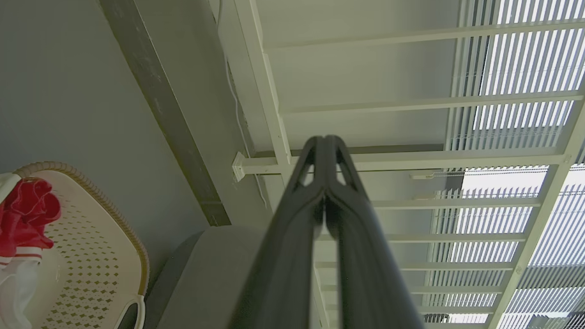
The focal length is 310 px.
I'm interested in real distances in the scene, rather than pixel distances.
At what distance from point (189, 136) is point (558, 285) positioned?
1.813 meters

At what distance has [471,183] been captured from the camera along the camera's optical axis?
1072mm

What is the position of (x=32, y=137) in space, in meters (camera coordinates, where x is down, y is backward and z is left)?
(-0.041, -0.481, 0.396)

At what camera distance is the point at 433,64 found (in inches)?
37.97

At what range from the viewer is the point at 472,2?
0.714m

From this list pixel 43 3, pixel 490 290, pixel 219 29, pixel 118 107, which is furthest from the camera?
pixel 490 290

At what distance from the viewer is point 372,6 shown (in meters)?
0.873

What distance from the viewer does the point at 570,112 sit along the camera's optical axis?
0.782 meters

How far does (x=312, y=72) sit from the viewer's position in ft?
3.450

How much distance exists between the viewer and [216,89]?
91.6 centimetres

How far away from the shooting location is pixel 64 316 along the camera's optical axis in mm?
502

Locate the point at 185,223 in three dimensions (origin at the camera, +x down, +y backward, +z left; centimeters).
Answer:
(16.0, -88.9, 29.1)

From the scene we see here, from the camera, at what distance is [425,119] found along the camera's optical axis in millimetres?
1092

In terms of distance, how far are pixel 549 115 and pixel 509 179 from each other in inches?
10.51

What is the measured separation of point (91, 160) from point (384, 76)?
2.817ft

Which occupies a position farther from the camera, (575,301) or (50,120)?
(575,301)

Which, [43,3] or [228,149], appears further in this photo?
[228,149]

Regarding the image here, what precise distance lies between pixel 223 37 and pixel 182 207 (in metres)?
0.531

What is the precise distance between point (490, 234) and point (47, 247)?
130.9cm

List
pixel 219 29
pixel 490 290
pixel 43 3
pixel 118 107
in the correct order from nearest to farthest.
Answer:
pixel 43 3
pixel 118 107
pixel 219 29
pixel 490 290

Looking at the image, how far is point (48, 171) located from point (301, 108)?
0.614m

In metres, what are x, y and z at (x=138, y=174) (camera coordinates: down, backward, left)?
(0.021, -0.709, 0.339)

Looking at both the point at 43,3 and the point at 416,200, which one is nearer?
the point at 43,3
